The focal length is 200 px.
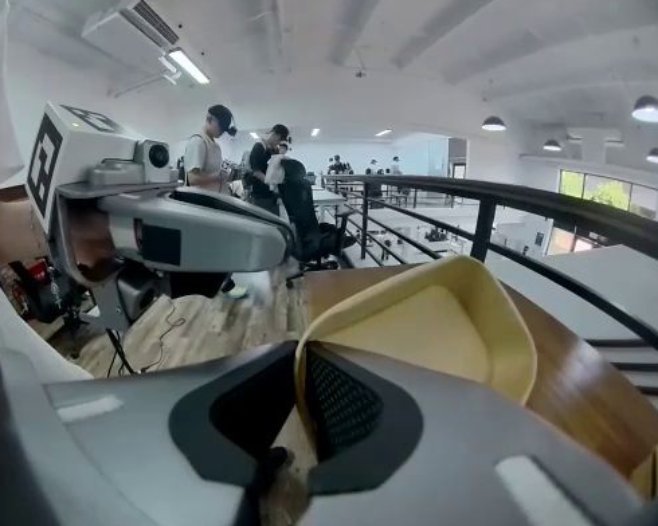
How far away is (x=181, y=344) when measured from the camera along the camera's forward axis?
1.14 m

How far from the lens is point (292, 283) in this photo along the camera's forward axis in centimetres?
188.6

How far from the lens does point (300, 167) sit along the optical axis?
130.8 centimetres

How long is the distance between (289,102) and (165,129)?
2.72 metres

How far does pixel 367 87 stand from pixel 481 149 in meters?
3.43

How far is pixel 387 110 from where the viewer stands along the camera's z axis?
363.9 cm

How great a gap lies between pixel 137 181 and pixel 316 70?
4642 mm

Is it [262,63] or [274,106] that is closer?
[262,63]

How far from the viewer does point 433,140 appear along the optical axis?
4.60 meters

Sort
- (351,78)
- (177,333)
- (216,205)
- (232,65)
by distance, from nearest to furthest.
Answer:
(216,205) → (177,333) → (232,65) → (351,78)

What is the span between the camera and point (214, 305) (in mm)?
1562

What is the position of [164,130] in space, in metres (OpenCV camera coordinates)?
(-3.446, -2.778, 2.957)

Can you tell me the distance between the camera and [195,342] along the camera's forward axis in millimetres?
1174

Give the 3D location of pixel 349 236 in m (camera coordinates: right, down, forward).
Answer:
(0.185, -0.229, 1.769)

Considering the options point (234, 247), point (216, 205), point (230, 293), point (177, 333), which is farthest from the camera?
point (230, 293)

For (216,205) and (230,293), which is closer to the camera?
(216,205)

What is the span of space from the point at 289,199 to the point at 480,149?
5.68 metres

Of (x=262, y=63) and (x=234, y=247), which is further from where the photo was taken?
(x=262, y=63)

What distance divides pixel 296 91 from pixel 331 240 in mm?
3643

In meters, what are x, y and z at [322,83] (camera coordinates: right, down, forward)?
(-0.044, -3.533, 3.157)

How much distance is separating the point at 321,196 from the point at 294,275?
1020 millimetres

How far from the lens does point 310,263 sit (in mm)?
2002

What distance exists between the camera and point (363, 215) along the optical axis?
2.02 meters
